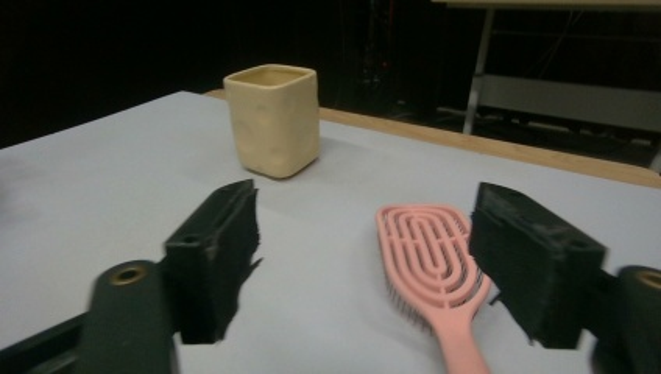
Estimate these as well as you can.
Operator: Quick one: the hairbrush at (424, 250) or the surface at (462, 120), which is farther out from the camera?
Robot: the surface at (462, 120)
